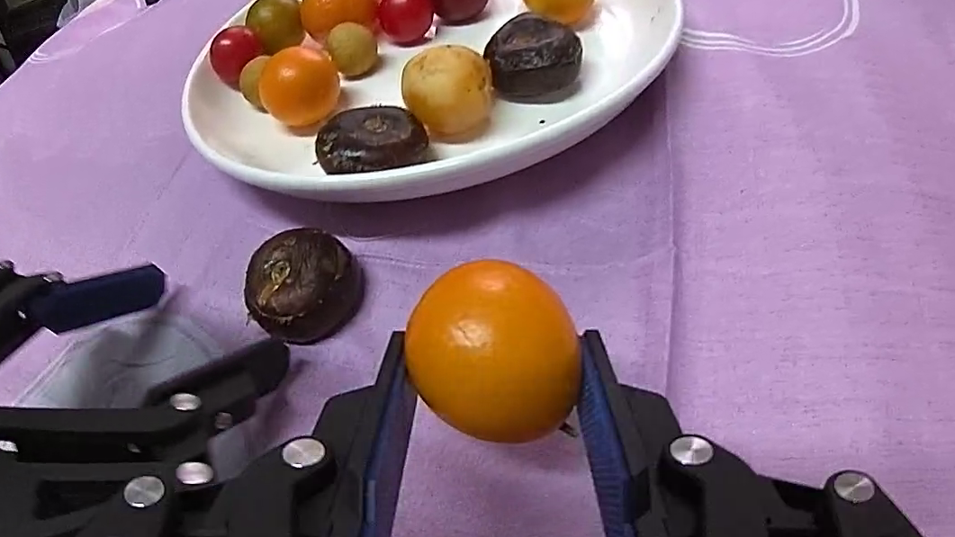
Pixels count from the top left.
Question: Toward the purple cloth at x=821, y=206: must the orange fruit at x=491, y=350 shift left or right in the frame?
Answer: right

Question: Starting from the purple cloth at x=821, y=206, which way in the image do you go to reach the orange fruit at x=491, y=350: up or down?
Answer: down

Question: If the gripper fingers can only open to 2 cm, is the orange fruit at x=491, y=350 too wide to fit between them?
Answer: yes

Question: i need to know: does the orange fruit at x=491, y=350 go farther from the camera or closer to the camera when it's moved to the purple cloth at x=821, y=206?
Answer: farther

